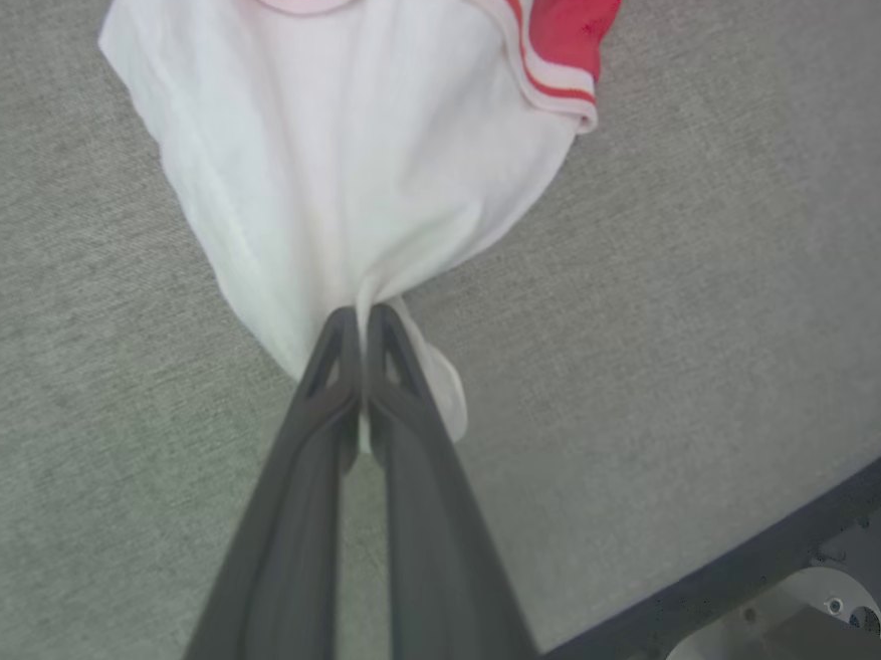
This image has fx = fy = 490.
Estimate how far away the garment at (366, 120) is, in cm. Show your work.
Actual span ≈ 12.4 cm
Opposite edges: (105, 19), (543, 189)
Apparent span = √((543 - 105)² + (189 - 19)²) = 470 px
Depth = focal length × actual span / apparent span = 490 × 12.4 / 470 = 12.9 cm
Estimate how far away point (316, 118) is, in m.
0.12
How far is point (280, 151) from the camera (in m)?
0.12
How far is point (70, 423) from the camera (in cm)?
12.2
